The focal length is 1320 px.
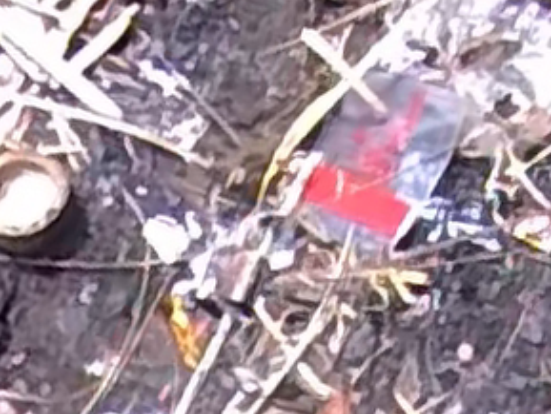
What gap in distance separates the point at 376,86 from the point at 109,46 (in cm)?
35.4

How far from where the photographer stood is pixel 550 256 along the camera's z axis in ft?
3.28

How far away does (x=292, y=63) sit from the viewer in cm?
128.1

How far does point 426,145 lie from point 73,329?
35.6cm

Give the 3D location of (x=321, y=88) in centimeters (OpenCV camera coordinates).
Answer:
(4.1, -10.5, 117.9)

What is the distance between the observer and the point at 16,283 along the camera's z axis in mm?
1206

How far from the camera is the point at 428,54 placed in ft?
3.85

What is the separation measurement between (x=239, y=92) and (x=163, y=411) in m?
0.36

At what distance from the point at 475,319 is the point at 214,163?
327 mm

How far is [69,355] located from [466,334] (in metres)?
0.37

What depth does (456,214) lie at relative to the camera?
104.8 centimetres

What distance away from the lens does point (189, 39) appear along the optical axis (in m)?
1.38

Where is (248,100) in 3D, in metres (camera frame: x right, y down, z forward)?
(-0.026, -0.105, 1.312)

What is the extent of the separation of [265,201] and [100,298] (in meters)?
0.18

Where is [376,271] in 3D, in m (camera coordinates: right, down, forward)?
(0.081, 0.052, 1.047)

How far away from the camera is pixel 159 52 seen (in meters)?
1.37

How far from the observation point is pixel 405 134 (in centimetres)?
110.7

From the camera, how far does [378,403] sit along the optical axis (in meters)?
1.00
